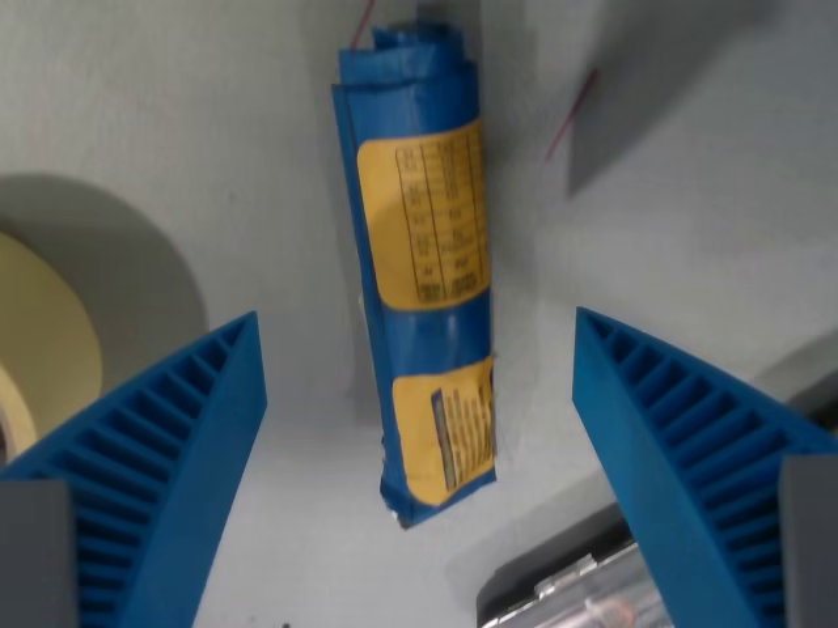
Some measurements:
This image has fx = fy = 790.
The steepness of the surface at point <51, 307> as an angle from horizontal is 89°.
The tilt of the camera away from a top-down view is 25°.
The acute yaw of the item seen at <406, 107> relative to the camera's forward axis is 4°.
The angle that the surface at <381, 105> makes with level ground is 21°.
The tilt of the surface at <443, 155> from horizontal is 15°.
